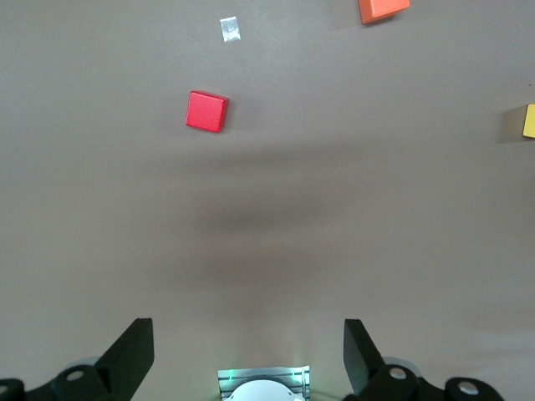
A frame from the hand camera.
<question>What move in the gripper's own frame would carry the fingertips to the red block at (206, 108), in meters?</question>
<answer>0.079 left, 0.171 up and 0.306 forward</answer>
